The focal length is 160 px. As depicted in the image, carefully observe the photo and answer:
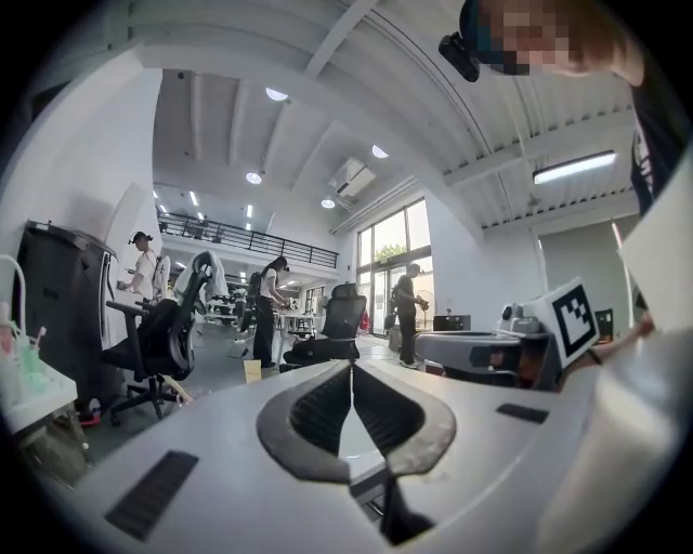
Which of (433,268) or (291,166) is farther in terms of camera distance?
(291,166)

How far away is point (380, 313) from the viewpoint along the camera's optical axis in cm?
519.5

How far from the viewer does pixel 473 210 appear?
224.9 centimetres

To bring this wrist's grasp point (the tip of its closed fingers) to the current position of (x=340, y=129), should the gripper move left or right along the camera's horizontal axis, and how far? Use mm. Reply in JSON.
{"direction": "left", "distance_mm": 241}

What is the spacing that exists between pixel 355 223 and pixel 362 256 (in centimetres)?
136.6

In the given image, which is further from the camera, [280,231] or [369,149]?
[280,231]

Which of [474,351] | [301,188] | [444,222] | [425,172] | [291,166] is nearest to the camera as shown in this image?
[474,351]

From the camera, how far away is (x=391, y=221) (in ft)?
17.60

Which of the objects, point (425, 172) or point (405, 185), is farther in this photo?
point (405, 185)

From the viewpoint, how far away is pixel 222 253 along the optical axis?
4.58m

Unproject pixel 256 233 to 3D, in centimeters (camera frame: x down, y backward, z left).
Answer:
(-165.8, -543.8, 342.0)

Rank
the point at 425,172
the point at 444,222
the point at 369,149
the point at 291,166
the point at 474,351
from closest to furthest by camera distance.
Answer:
the point at 474,351 → the point at 425,172 → the point at 444,222 → the point at 369,149 → the point at 291,166

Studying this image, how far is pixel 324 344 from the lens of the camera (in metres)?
1.32

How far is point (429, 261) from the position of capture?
3.97 metres

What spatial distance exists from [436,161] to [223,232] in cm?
645.3

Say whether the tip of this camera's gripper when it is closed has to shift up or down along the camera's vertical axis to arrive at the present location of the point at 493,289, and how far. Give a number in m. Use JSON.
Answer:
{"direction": "down", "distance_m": 0.165}

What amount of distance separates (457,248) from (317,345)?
3.47 metres

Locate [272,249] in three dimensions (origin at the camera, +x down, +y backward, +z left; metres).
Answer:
(-1.068, -5.709, 2.852)

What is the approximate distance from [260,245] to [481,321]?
679.9 cm

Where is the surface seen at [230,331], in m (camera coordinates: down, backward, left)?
(1.532, -3.917, 3.372)

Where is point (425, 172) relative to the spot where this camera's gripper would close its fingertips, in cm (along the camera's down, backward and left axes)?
(-122.0, -141.0, -83.2)

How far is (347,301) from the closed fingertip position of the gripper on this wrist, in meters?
1.53

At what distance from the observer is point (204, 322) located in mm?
4152

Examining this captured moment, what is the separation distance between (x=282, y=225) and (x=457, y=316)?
21.031 ft

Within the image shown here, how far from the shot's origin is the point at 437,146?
1.34 m

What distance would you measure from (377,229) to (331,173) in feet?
8.74

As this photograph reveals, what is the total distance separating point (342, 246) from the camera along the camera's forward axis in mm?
6890
